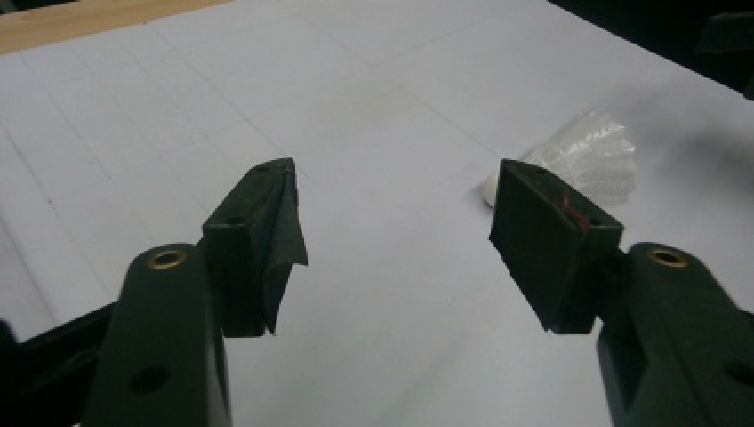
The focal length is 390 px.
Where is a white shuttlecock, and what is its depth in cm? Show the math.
Location: (585, 155)
Edges: (557, 133), (632, 177)
Span in pixels = √((632 - 557)² + (177 - 133)²) = 87 px
Physical span ≈ 4.9 cm
Distance = focal length × physical span / span in pixels = 390 × 4.9 / 87 = 22.0 cm
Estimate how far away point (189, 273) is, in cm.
7.0
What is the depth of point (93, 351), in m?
0.067
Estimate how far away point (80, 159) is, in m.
0.224
